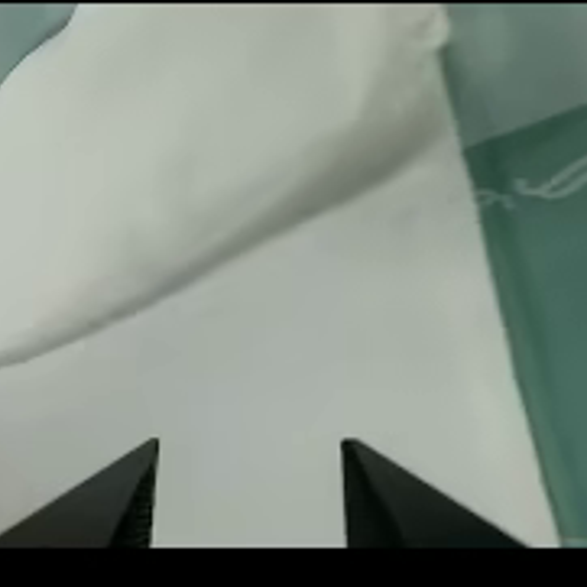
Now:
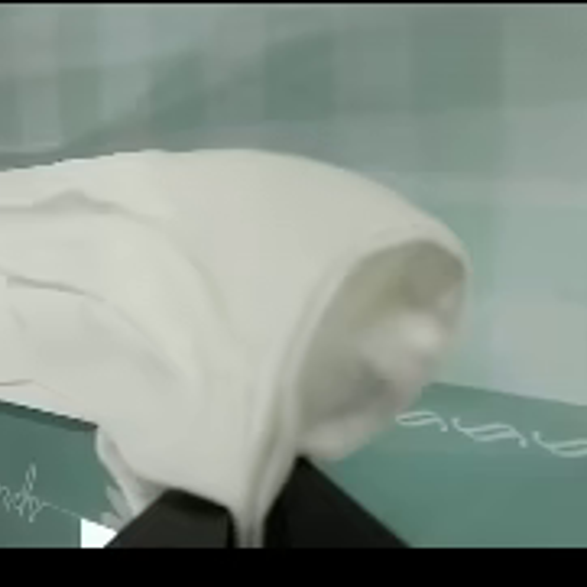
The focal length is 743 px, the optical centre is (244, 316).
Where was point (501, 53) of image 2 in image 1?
out of view
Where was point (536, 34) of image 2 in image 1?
out of view
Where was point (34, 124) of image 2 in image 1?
out of view
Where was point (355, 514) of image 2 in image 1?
on the gripper
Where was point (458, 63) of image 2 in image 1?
out of view
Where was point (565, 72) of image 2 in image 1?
out of view
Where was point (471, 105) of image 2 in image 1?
out of view
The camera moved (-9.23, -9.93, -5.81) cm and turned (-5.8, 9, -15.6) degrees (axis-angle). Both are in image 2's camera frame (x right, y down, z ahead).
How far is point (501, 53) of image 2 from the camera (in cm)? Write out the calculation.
Match in image 1: out of view, so can't triangulate
Depth ≈ 29.9 cm
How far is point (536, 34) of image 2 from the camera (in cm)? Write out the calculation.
Match in image 1: out of view, so can't triangulate
Depth ≈ 29.0 cm
